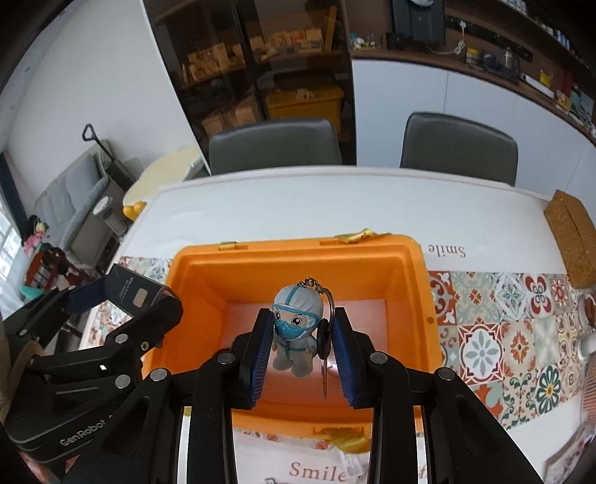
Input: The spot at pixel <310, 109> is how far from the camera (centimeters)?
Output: about 92.5 cm
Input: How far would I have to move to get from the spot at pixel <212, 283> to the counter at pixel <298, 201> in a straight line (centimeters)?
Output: about 27.8 cm
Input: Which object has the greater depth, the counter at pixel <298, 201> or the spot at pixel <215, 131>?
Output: the spot at pixel <215, 131>
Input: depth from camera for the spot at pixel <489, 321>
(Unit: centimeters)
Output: about 27.9 cm
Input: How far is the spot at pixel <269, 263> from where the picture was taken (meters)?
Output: about 0.259 m
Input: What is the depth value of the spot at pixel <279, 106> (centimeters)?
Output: about 91.3 cm
